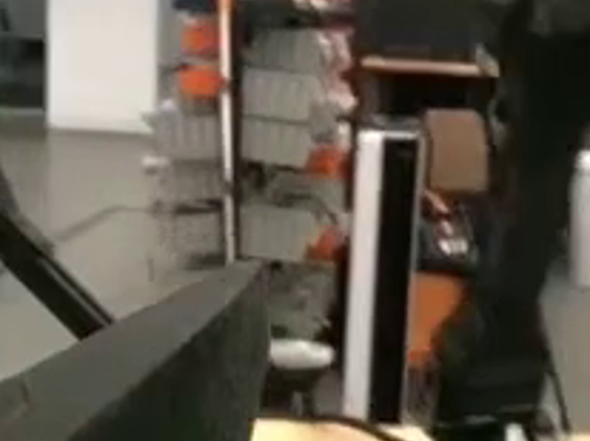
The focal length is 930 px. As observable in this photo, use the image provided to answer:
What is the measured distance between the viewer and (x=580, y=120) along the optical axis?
50.2 cm

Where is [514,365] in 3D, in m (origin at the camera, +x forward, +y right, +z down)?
(0.623, 0.151, 0.099)

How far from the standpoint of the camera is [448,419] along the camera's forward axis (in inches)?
25.92

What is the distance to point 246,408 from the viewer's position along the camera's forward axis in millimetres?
102

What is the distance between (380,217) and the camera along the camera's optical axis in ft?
7.776

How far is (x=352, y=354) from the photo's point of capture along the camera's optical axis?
8.060ft

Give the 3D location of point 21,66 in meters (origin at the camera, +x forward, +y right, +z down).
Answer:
(5.487, -1.488, -0.875)

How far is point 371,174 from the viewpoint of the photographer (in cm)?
235.1

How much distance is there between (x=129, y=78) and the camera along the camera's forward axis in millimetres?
5368

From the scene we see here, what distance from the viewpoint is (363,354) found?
244.6cm

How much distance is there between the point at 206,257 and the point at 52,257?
206.8 cm

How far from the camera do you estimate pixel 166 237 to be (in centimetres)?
281.6

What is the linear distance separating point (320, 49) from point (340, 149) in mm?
326

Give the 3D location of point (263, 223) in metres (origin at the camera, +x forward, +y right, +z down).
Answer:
(2.786, -0.077, 0.004)

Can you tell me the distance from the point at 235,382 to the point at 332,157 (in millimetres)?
2865
